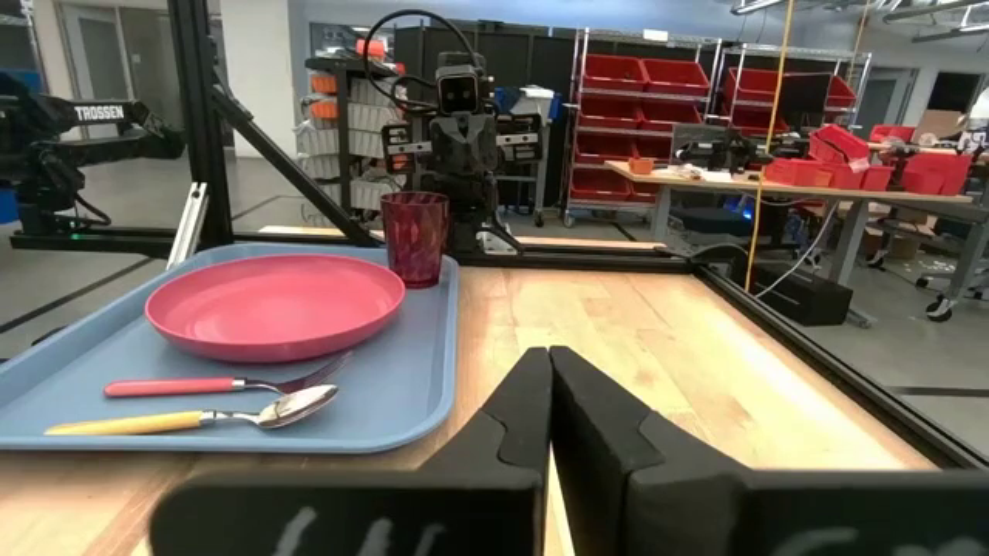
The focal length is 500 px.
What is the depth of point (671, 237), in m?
3.339
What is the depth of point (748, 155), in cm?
277.5
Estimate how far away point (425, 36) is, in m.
4.448
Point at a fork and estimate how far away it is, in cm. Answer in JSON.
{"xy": [121, 388], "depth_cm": 38.4}
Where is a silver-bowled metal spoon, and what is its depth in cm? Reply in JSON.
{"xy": [300, 403], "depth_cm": 36.4}
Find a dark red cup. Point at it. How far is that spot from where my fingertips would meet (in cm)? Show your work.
Where the fingertips would meet: pixel (546, 365), depth ≈ 10.9 cm
Dark red cup: pixel (413, 210), depth ≈ 60.0 cm
Ahead = object depth − fingertip depth = 60.0 − 10.9 = 49.1 cm
Right of the fingertips ≈ -11.2 cm
Down from the fingertips ≈ -10.2 cm
Distance = √(ahead² + right² + down²) = √(49.1² + (-11.2)² + (-10.2)²) = 51.4 cm
